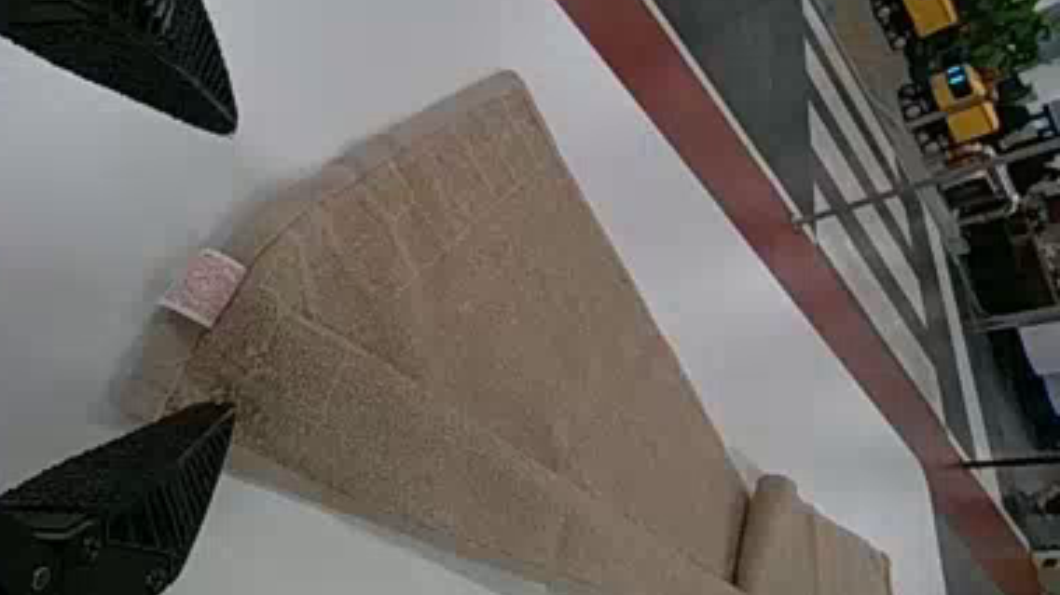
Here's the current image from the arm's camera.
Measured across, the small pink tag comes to 2 centimetres.
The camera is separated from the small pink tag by 24 centimetres.
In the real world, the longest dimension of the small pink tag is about 3 centimetres.
